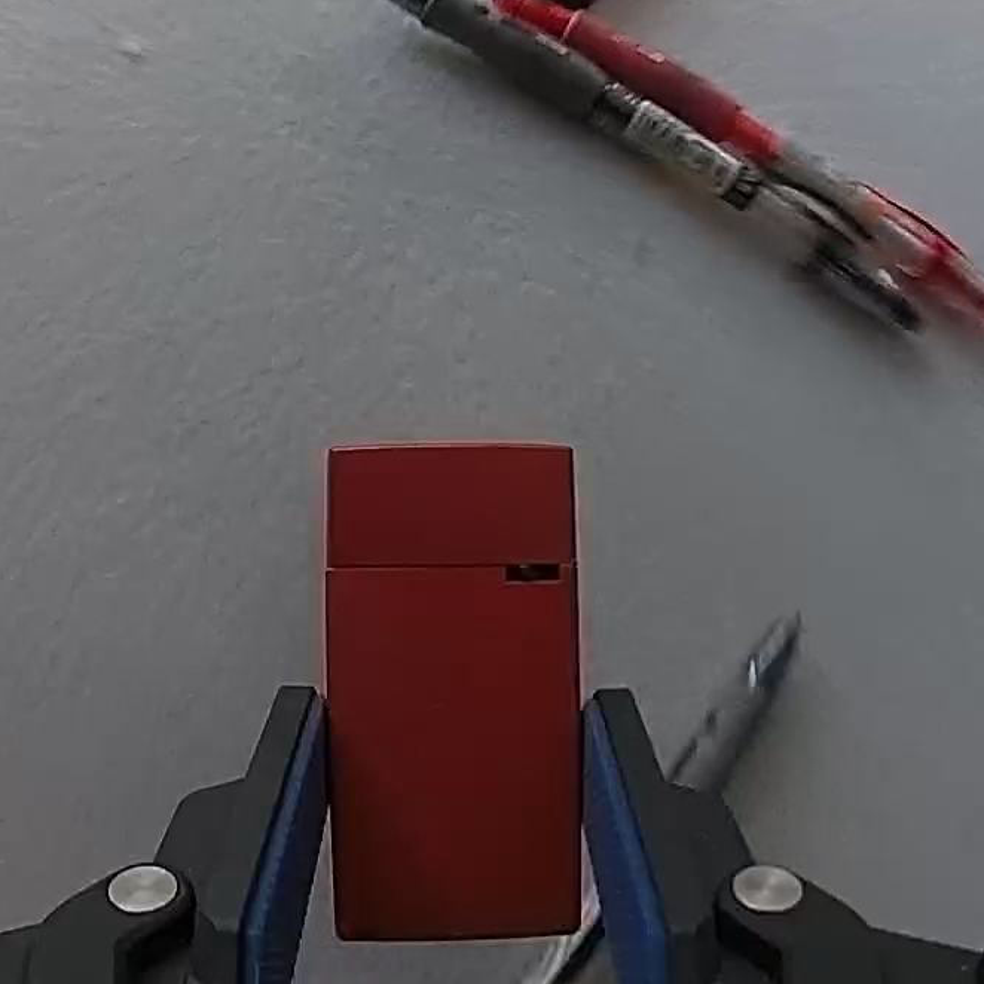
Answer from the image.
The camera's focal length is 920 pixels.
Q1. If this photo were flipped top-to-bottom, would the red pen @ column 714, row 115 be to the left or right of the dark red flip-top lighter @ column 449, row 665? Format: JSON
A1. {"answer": "right"}

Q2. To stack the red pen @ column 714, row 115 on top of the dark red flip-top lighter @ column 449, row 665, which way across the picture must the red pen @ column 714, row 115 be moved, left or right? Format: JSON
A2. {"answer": "left"}

